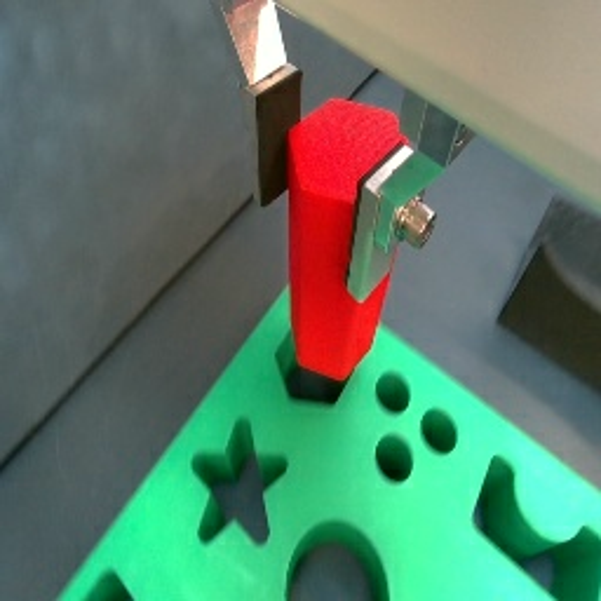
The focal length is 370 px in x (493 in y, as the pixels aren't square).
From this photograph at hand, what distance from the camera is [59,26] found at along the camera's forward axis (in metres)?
0.28

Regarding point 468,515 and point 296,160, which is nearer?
point 296,160

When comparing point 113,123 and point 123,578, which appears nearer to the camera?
point 123,578

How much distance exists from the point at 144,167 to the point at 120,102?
42 mm

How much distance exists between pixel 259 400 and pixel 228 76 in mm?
253

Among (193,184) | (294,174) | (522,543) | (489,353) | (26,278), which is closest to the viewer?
(294,174)

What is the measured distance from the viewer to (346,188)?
0.409ft

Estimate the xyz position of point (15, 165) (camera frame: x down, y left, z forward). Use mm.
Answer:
(-74, 199, 261)

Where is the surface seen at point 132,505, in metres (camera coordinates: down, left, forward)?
(0.084, 0.089, 0.202)

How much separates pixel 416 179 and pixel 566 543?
21.0 cm

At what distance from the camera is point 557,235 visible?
0.32 meters

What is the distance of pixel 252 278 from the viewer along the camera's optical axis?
33.5 cm

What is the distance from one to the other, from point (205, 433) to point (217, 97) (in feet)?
0.81

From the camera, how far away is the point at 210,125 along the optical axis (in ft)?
1.14

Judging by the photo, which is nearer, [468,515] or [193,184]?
[468,515]

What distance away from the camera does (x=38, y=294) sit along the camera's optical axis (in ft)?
0.88

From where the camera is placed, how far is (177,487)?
0.21 metres

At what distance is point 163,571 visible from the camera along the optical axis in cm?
18.7

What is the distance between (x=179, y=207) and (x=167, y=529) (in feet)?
0.69

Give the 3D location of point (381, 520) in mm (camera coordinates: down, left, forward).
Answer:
(87, -47, 197)

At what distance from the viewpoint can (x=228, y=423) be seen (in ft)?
0.73

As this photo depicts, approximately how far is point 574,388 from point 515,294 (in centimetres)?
7.0

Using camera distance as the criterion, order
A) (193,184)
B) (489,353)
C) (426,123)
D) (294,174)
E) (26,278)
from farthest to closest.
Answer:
(193,184) > (489,353) > (26,278) > (294,174) > (426,123)
